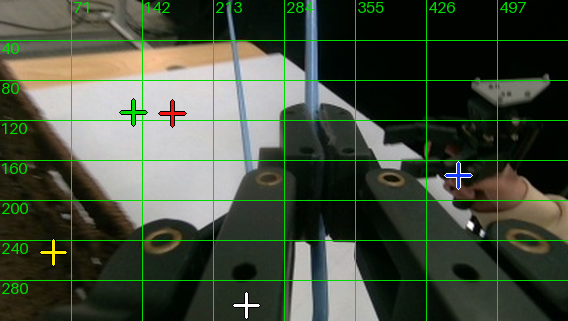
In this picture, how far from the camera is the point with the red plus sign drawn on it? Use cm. 44 centimeters
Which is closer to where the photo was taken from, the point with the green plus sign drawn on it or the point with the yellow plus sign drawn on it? the point with the yellow plus sign drawn on it
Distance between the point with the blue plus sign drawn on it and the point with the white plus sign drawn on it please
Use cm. 34 centimeters
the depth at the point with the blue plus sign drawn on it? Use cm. 33 centimeters
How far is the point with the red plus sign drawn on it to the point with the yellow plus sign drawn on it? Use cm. 23 centimeters
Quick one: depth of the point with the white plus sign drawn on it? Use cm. 5 centimeters
